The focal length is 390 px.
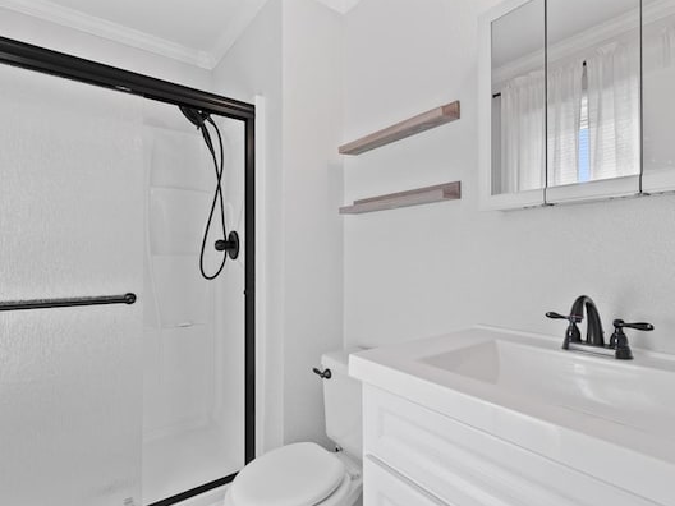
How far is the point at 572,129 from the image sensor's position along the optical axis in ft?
3.17

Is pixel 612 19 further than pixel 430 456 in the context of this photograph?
Yes

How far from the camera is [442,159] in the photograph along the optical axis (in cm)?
136

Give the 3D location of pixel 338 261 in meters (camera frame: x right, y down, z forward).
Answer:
(0.01, 0.04, 1.83)

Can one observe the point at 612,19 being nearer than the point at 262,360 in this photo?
Yes

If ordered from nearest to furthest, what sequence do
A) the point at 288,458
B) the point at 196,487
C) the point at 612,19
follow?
the point at 612,19, the point at 288,458, the point at 196,487

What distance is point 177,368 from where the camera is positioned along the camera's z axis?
1970mm

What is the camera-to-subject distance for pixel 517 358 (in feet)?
3.27

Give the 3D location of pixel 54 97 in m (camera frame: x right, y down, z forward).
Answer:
(-1.04, -0.57, 1.50)

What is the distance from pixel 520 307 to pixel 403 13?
3.98 ft

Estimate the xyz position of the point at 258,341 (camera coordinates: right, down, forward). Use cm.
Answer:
(-35, 40, 178)

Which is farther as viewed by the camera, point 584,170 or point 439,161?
point 439,161

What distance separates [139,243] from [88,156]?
0.39 meters

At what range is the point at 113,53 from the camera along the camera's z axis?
222cm

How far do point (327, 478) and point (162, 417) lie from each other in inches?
41.1

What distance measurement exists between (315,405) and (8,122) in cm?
160

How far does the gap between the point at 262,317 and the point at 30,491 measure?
1019 millimetres

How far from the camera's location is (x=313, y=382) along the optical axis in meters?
1.74

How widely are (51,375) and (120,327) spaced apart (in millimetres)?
271

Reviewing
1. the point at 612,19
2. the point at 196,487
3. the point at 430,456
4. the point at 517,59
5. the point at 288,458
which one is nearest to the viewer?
the point at 430,456

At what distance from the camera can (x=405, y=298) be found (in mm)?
1506

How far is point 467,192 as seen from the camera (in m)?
1.27

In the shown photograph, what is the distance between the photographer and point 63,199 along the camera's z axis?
5.07ft
